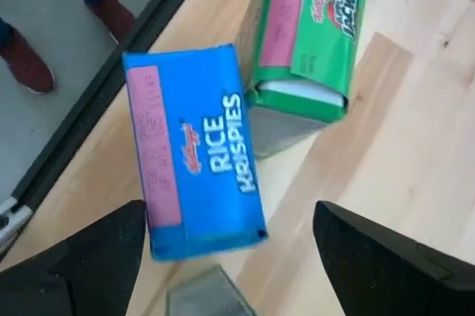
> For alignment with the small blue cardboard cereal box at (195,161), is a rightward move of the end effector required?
no
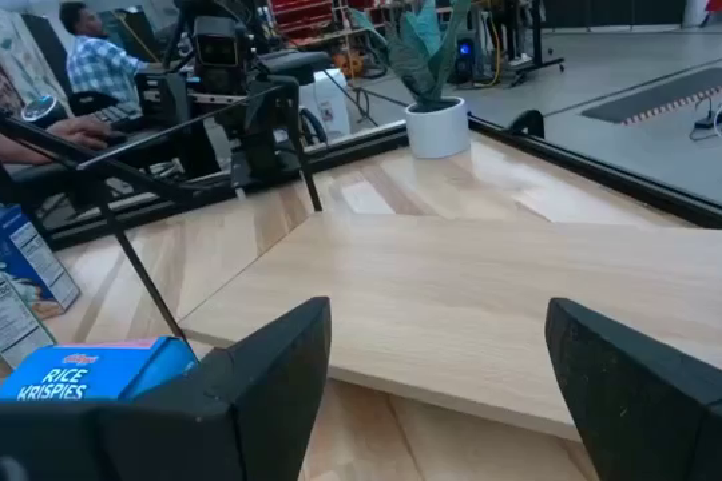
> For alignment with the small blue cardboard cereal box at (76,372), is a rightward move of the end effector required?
no
